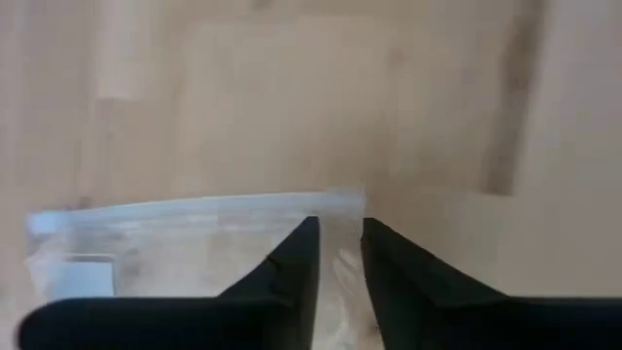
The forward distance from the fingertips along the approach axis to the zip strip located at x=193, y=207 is 2.1 centimeters.
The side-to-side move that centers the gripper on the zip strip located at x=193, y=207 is 5.9 centimeters left.
